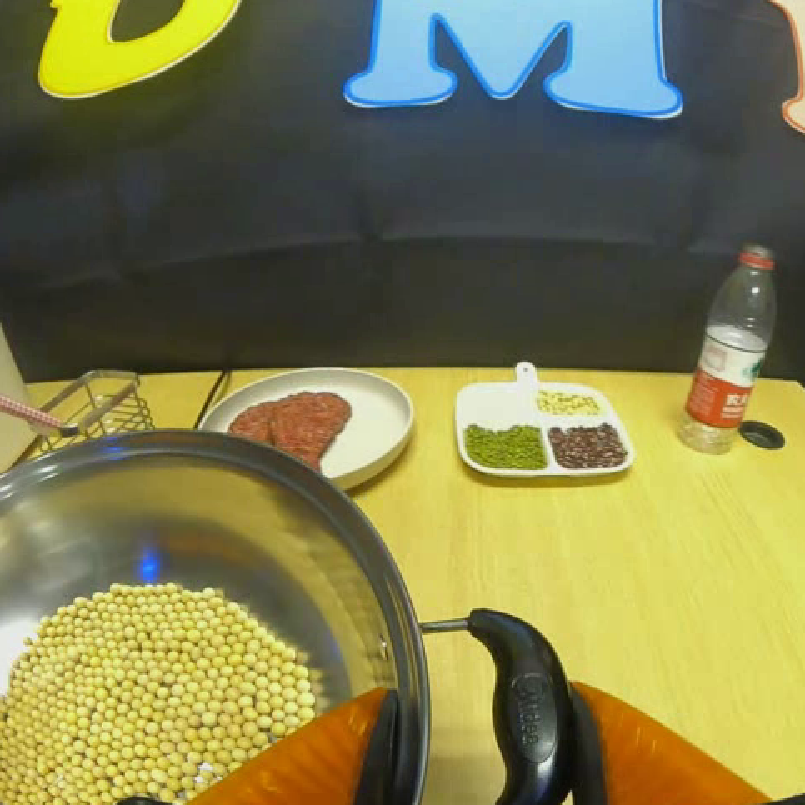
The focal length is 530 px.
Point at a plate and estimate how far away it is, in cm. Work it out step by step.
Location: (497, 404)
Endpoints: (455, 420), (620, 420)
Span in pixels = 620 - 455 = 165 px
Physical span ≈ 16.3 cm
Distance = focal length * physical span / span in pixels = 530 * 16.3 / 165 = 52.4 cm
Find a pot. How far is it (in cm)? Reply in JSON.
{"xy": [149, 507], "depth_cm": 22.8}
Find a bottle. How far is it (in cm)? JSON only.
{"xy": [740, 315], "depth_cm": 41.0}
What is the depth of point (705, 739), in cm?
25.3
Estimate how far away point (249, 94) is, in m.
0.390
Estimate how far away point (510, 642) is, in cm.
14.2
